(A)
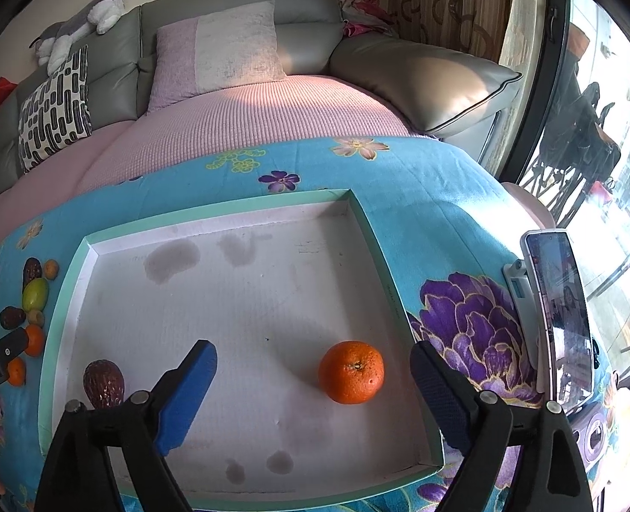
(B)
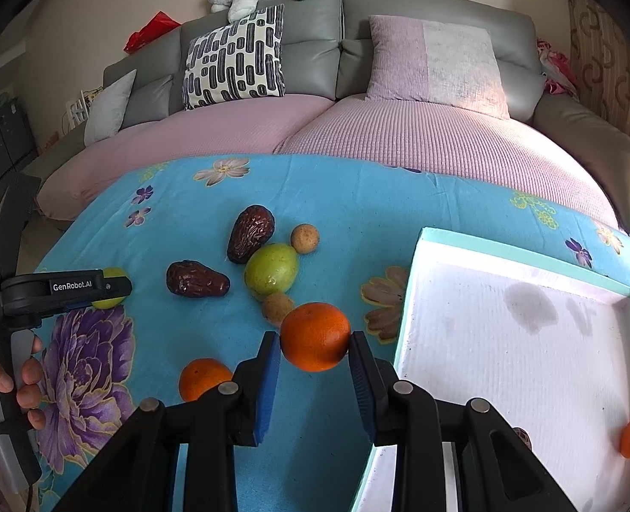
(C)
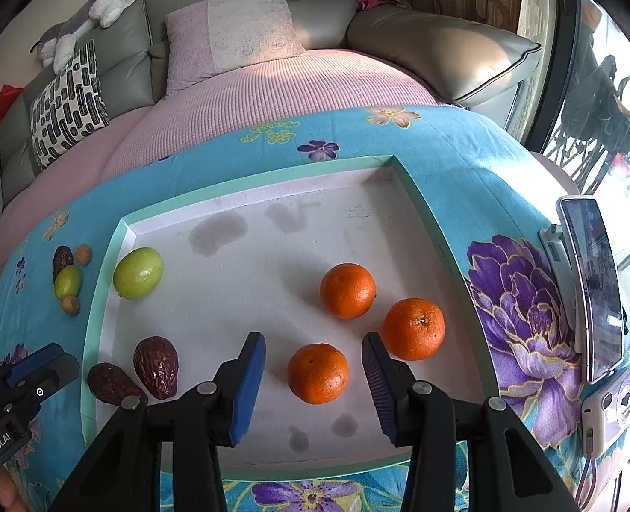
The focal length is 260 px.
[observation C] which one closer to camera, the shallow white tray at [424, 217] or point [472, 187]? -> The shallow white tray at [424, 217].
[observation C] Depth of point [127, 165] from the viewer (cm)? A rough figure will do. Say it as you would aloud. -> Thirty-nine centimetres.
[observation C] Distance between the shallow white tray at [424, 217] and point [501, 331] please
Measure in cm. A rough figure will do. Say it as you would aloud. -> Eleven centimetres.
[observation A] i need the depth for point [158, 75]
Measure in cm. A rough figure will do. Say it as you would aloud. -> Fifty-three centimetres.
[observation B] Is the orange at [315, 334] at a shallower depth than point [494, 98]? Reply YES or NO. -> YES.
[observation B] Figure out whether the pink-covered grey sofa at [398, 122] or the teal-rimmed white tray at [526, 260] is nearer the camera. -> The teal-rimmed white tray.
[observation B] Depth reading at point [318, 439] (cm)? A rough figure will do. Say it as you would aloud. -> Twelve centimetres.
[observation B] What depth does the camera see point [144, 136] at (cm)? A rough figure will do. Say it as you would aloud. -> Sixty-four centimetres.
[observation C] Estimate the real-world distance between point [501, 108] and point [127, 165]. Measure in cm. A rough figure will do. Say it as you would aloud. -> Seventy-eight centimetres.
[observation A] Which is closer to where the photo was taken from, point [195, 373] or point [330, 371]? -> Point [195, 373].
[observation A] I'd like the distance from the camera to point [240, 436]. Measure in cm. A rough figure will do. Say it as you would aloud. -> Thirteen centimetres.
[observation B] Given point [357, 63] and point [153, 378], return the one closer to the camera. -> Point [153, 378].
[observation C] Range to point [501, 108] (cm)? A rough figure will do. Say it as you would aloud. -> Forty centimetres.
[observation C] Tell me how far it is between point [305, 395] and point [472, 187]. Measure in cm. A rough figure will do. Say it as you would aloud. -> Twenty-five centimetres.
